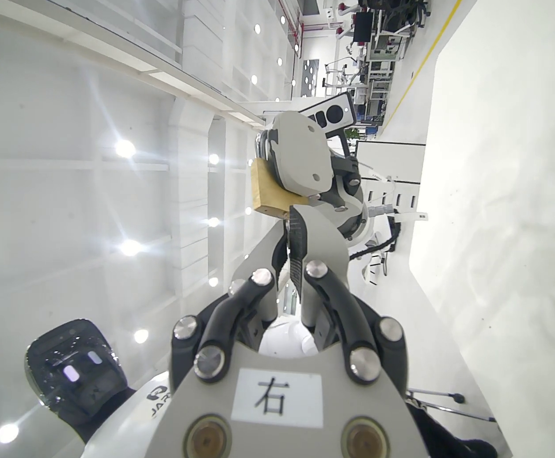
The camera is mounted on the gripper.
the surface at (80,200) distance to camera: 2.809 metres.
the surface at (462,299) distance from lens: 0.327 metres.
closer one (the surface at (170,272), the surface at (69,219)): The surface at (69,219).
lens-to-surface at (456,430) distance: 1.049 metres.
